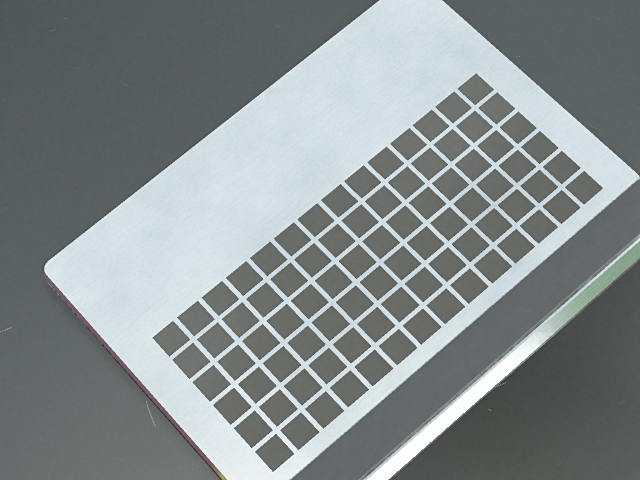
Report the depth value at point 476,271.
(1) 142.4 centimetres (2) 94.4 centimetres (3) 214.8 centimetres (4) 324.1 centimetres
2
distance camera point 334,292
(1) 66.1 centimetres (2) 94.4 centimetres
2
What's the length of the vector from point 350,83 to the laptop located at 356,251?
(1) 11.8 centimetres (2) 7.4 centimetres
1
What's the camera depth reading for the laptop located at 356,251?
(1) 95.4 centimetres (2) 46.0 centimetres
1
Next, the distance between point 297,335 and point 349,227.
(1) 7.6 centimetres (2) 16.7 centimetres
1
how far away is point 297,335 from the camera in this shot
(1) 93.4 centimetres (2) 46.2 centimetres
1
